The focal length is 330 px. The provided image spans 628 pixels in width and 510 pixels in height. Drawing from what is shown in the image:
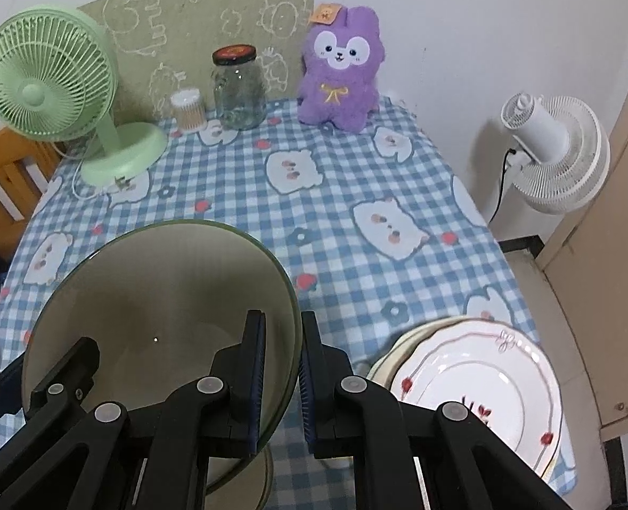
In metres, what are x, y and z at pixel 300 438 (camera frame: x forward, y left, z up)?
(0.258, 0.008, -0.163)

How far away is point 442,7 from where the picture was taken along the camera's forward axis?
1.522ft

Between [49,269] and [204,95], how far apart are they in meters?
0.415

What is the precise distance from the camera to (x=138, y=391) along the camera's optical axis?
0.473ft

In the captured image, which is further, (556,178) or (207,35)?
(556,178)

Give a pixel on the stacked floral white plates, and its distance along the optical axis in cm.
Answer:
[483,384], 25.7 cm

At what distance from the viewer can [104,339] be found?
0.141 m

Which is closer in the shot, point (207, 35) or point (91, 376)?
point (91, 376)

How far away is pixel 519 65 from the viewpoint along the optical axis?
57.6cm

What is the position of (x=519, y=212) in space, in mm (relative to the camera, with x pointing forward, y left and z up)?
(1061, -784, 149)

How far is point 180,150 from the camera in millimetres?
494

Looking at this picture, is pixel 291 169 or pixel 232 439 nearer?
pixel 232 439

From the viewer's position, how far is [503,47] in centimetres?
53.8

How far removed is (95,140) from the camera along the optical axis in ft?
1.561

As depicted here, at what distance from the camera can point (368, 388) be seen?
0.080 metres

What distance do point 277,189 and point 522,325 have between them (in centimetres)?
36.1

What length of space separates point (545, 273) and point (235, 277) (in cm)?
152.0

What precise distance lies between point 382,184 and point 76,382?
16.73 inches
